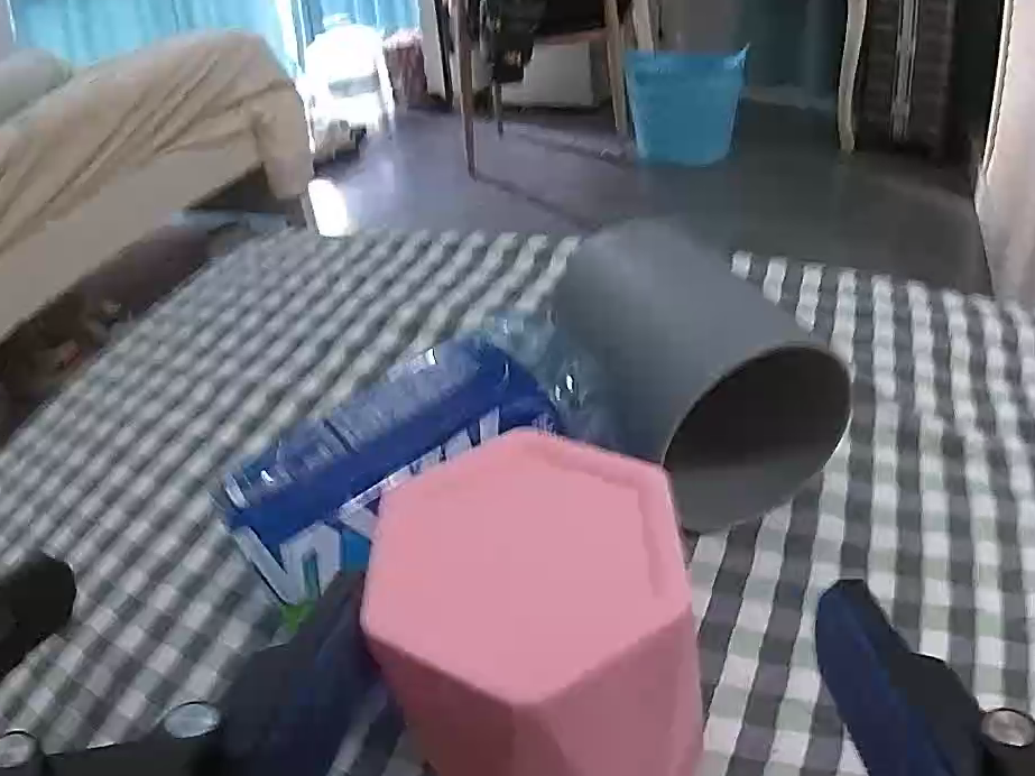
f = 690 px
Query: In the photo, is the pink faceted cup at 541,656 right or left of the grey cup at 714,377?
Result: left
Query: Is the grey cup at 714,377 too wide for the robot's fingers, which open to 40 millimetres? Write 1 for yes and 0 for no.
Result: 1
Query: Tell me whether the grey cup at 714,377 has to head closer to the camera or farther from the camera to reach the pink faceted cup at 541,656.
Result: closer
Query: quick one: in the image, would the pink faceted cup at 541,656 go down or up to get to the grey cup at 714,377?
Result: up
